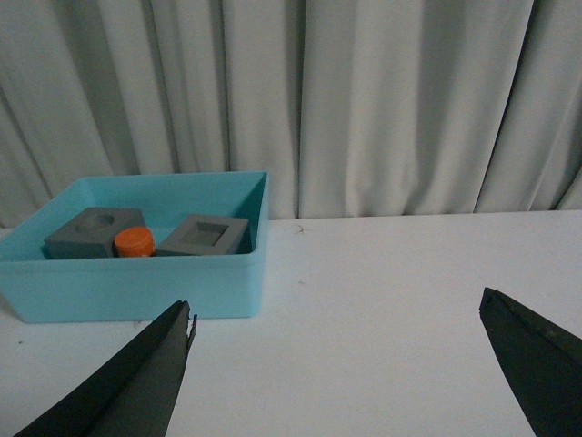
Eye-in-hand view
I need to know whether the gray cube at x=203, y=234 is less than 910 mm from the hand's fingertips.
yes
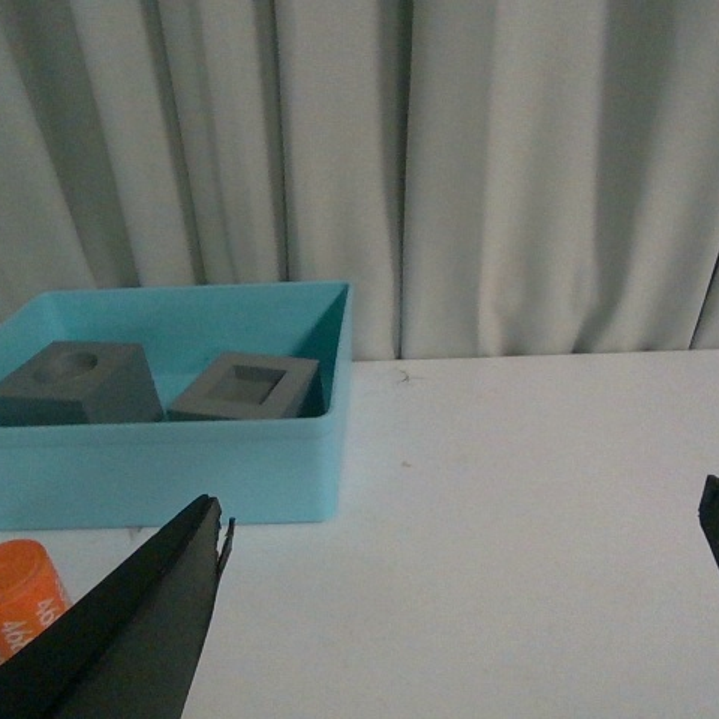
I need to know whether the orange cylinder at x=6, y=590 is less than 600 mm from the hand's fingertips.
yes
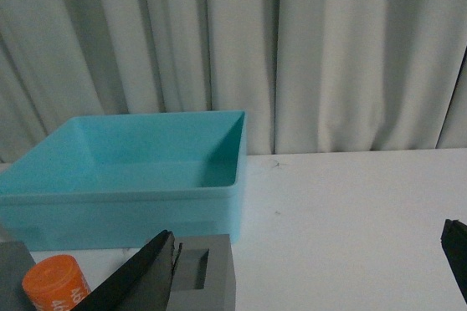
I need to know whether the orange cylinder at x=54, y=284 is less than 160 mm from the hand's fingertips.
no
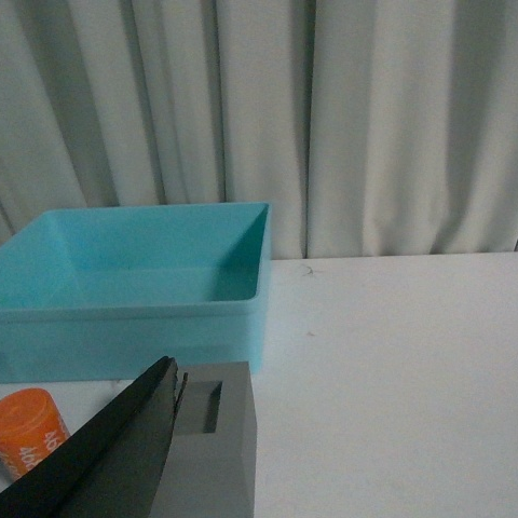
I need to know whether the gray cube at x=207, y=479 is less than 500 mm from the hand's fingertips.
yes
